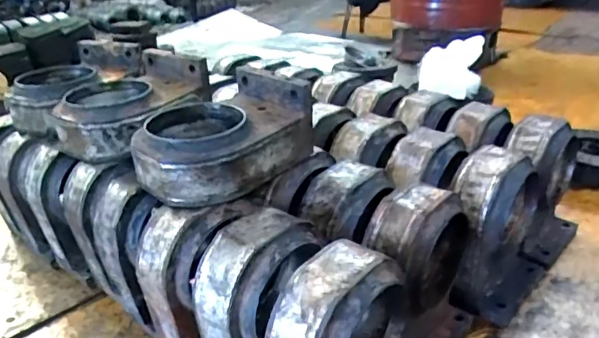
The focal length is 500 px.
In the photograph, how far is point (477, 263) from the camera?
3.379 ft

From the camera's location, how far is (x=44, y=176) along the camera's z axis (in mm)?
1074

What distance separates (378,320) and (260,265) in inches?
9.00

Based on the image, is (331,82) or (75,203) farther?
(331,82)

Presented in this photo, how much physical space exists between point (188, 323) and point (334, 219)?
1.021ft

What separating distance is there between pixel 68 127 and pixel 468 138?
930 mm

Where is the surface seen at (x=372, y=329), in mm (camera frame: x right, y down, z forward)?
(119, 260, 809)

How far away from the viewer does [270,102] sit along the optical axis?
1030 millimetres

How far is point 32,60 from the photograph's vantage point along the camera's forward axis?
95.84 inches

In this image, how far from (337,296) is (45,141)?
854 mm

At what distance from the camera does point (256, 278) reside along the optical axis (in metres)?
0.729

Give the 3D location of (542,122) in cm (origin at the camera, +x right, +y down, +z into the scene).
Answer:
(59.4, -11.2, 121.7)

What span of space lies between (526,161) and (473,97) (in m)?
1.325

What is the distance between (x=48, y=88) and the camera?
1.162 metres

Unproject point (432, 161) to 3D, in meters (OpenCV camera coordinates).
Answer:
(0.282, -0.017, 1.056)

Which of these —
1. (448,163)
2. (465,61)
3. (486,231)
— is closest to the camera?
(486,231)

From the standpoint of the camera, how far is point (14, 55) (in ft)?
7.316

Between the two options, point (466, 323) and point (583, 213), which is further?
point (583, 213)

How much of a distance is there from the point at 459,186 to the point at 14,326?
97.7 centimetres

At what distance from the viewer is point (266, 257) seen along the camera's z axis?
2.412 feet

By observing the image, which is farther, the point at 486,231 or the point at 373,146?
the point at 373,146

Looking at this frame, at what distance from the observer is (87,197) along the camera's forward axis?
3.265 ft

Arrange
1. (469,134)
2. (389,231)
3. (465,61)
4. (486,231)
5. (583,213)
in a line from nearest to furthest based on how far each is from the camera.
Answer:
(389,231)
(486,231)
(469,134)
(583,213)
(465,61)
